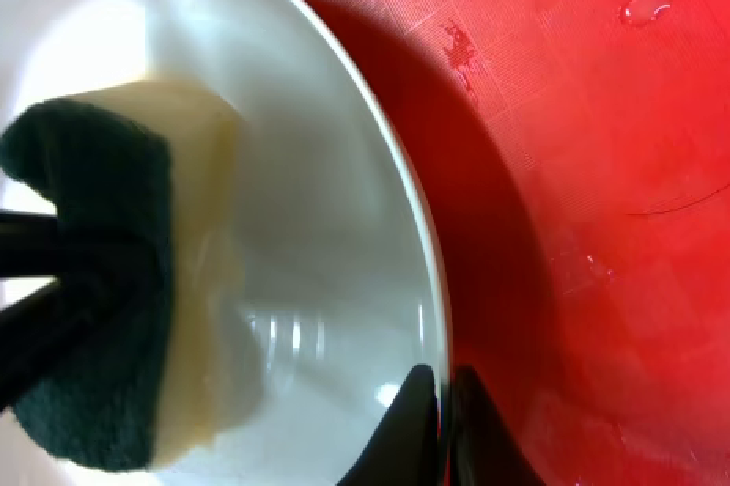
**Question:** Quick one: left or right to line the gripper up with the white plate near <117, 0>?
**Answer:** Left

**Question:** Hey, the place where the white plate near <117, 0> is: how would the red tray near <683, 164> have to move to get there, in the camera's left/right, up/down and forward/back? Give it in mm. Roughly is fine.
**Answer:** Left 124 mm; up 44 mm; forward 38 mm

